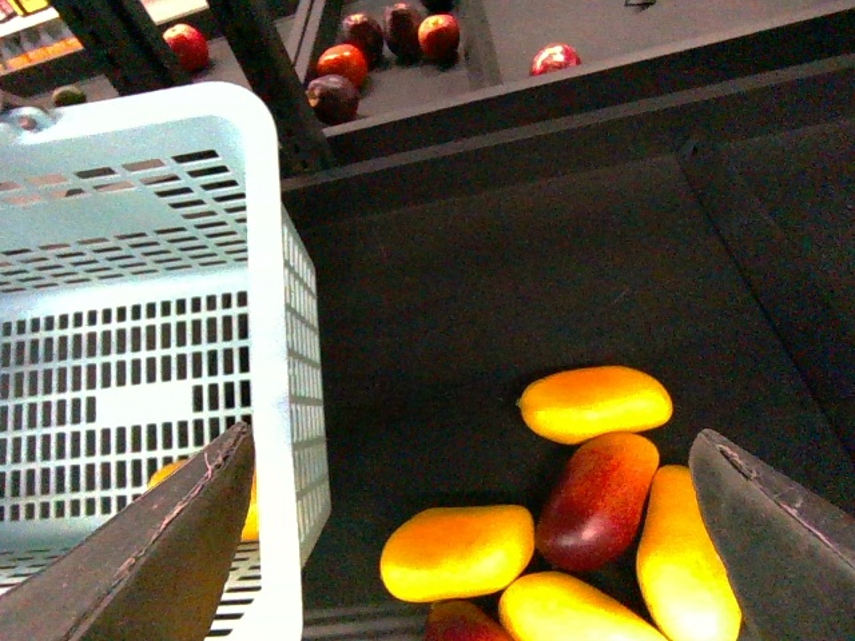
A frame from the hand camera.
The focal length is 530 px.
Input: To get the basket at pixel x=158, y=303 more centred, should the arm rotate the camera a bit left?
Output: Yes
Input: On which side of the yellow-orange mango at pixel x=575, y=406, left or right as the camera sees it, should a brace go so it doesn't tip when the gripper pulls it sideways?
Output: Left
